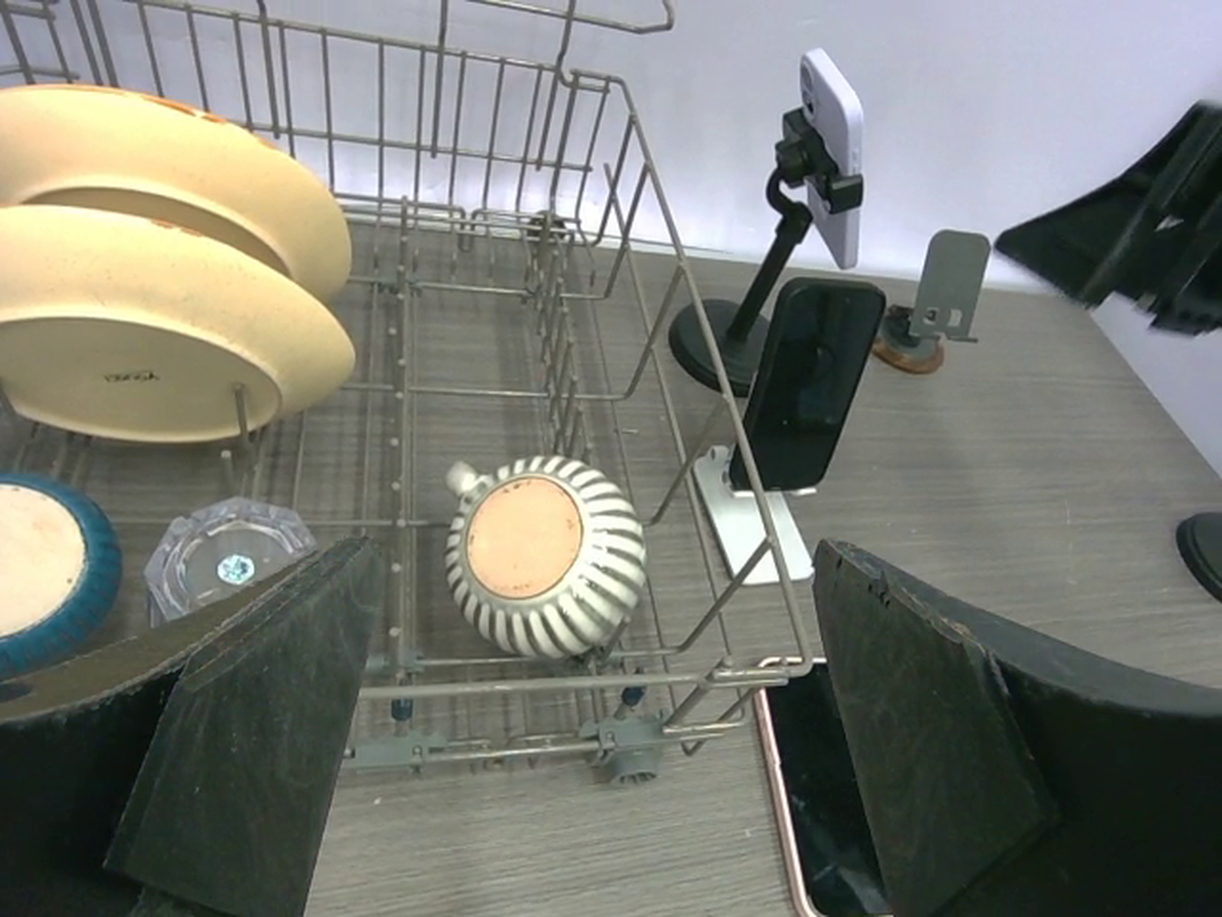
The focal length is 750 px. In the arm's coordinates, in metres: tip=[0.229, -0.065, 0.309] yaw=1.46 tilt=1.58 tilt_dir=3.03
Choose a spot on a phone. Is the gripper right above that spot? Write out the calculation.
Phone: at (833, 870)
Going straight down, the gripper lands at: (452, 873)
Gap right in the picture: about 0.204 m
Gap up in the picture: about 0.008 m
Picture right, in the arm's axes = (cos(yaw), sin(yaw)) = (cos(1.46), sin(1.46)) = (0.111, 0.994)
Picture up, in the arm's axes = (-sin(yaw), cos(yaw)) = (-0.994, 0.111)
Move = gap right * picture right + gap up * picture up = 0.204 * (0.111, 0.994) + 0.008 * (-0.994, 0.111) = (0.015, 0.204) m
New position = tip + move = (0.229, -0.065) + (0.015, 0.204) = (0.244, 0.139) m
Length of the move = sqrt(0.015^2 + 0.204^2) = 0.205 m
Lined up (within 0.02 m)? 0.205 >= 0.02, so no
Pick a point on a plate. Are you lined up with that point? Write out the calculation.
Plate: at (138, 325)
Going straight down, the gripper lands at: (452, 873)
Gap right in the picture: about -0.169 m
Gap up in the picture: about 0.163 m
Picture right, in the arm's axes = (cos(yaw), sin(yaw)) = (cos(1.46), sin(1.46)) = (0.111, 0.994)
Picture up, in the arm's axes = (-sin(yaw), cos(yaw)) = (-0.994, 0.111)
Move = gap right * picture right + gap up * picture up = -0.169 * (0.111, 0.994) + 0.163 * (-0.994, 0.111) = (-0.181, -0.150) m
New position = tip + move = (0.229, -0.065) + (-0.181, -0.150) = (0.048, -0.215) m
Length of the move = sqrt((-0.181)^2 + (-0.150)^2) = 0.235 m
Lined up (within 0.02 m)? 0.235 >= 0.02, so no
